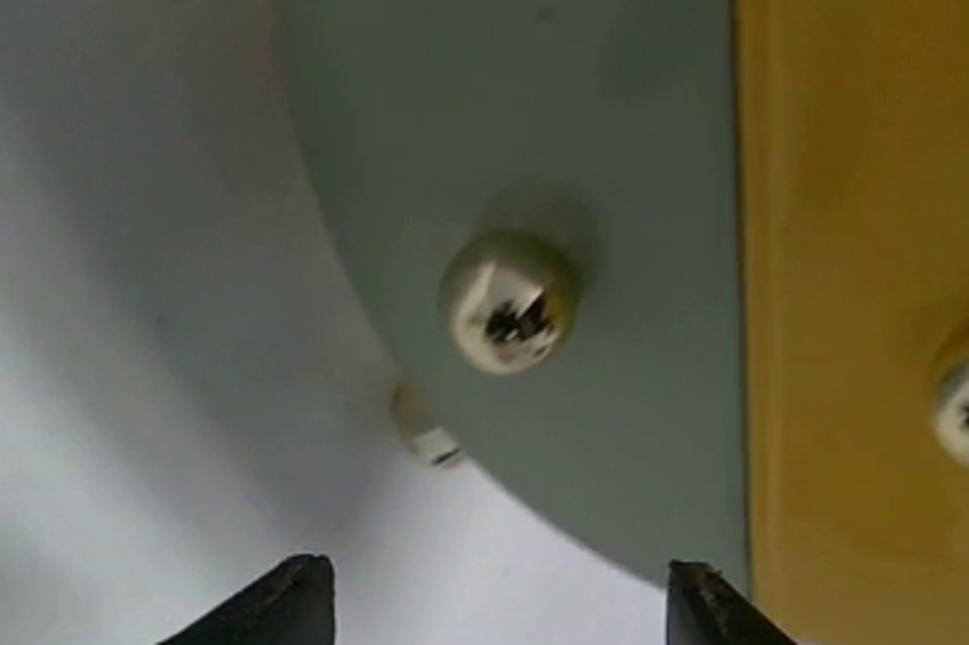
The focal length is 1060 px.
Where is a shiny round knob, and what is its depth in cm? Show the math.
Pixel: (509, 290)
Edges: (443, 302), (576, 302)
Apparent size = 576 - 443 = 133 px
True size ≈ 2.1 cm
Distance = focal length * true size / apparent size = 1060 * 2.1 / 133 = 16.7 cm
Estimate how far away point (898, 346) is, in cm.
15.3
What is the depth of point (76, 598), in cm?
17.9
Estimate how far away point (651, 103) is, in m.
0.136
